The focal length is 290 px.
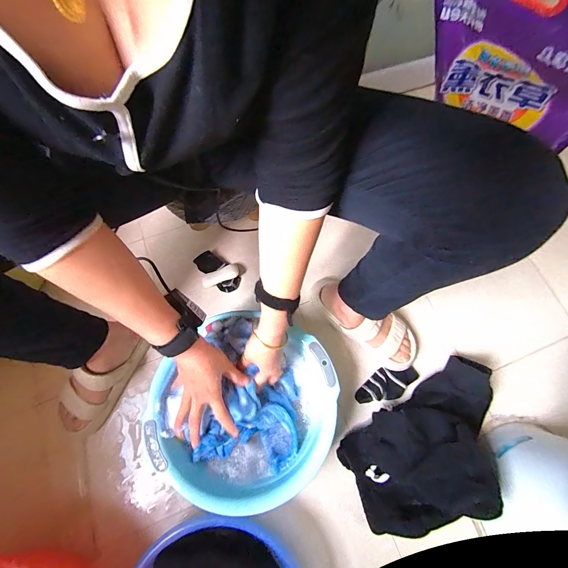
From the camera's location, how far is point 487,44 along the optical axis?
523 millimetres

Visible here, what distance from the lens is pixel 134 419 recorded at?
0.585m

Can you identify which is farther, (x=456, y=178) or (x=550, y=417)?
(x=550, y=417)

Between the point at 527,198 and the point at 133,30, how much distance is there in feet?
1.028

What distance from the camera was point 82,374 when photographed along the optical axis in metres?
0.530

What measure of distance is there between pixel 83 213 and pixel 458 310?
0.718 m

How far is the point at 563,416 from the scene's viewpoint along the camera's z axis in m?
0.590

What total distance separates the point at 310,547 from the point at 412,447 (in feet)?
0.846

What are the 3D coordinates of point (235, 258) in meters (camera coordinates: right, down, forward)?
(-0.114, -0.060, 0.695)

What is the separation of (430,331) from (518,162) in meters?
0.476

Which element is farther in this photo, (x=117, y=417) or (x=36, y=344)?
(x=117, y=417)

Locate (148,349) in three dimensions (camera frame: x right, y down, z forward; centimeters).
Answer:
(-28.0, 13.6, 60.8)

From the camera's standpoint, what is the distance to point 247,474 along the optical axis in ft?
1.684

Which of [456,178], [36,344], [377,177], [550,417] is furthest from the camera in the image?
[550,417]

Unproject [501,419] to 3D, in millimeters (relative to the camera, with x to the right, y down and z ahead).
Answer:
(441, 274, 596)

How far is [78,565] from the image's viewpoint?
1.519 feet

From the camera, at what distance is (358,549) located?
1.737 feet

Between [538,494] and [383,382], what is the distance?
11.50 inches

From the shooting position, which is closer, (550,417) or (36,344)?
(36,344)

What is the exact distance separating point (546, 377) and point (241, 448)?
63.3cm

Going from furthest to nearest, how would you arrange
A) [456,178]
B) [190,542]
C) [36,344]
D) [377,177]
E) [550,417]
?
[550,417] → [190,542] → [36,344] → [377,177] → [456,178]

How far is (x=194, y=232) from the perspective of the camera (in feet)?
2.308

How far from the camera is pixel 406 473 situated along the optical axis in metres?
0.490
